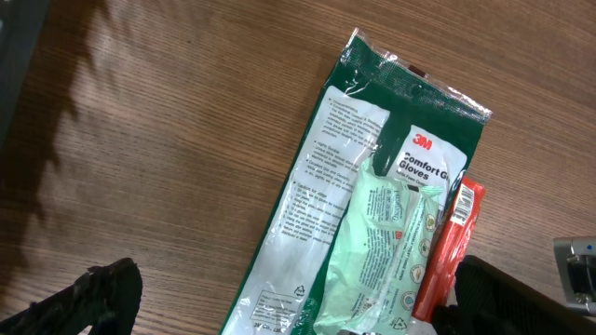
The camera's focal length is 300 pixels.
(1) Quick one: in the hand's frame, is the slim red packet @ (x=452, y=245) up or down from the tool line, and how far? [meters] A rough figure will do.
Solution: Down 0.09 meters.
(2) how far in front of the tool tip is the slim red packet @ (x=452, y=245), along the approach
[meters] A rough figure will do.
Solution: About 0.12 meters.
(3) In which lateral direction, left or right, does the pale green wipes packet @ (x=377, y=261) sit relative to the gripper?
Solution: Right.
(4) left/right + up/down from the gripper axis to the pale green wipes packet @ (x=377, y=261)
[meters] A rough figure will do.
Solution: Right 0.05 meters, down 0.07 meters.
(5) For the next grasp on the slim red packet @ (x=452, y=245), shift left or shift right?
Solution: Right.
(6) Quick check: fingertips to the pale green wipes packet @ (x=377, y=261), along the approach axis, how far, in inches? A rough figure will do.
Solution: About 3 inches.
